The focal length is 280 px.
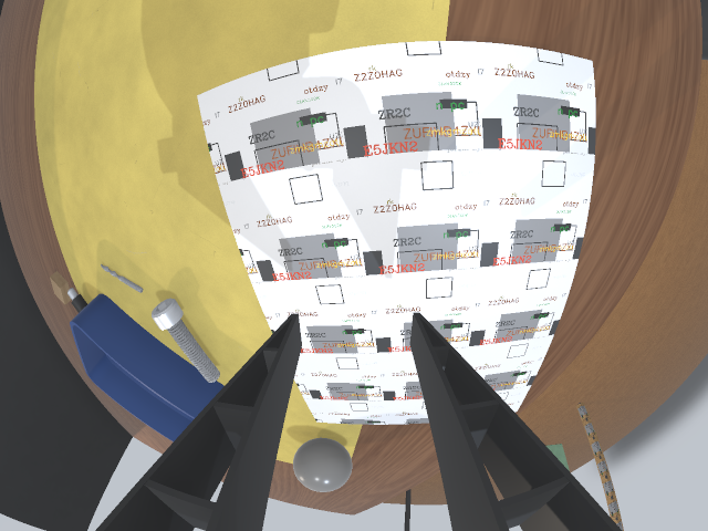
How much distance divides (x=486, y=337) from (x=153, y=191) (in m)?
0.245

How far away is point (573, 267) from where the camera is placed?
0.135 m

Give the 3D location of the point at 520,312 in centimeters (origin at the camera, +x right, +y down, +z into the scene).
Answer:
(11.0, 3.1, 15.7)

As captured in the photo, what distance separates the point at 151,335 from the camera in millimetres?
221

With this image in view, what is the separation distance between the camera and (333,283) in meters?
0.161

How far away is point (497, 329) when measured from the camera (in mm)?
166

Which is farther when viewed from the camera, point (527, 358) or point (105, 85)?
point (527, 358)

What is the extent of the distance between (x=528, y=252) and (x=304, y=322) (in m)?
0.147

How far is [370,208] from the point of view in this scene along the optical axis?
13.5cm

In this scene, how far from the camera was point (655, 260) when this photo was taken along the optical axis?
2.665 feet

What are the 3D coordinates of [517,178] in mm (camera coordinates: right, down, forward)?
(82, -43, 116)

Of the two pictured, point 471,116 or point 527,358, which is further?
point 527,358

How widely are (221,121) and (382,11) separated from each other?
95 mm

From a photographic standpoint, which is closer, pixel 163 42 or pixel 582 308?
pixel 163 42

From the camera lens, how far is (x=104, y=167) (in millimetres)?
135

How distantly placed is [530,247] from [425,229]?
64 mm

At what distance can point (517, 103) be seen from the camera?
0.321 feet

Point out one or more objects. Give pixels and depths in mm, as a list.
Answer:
- tray [142,365]: 195 mm
- block [60,287]: 206 mm
- bolt [184,337]: 188 mm
- plug [76,300]: 208 mm
- ball [322,465]: 227 mm
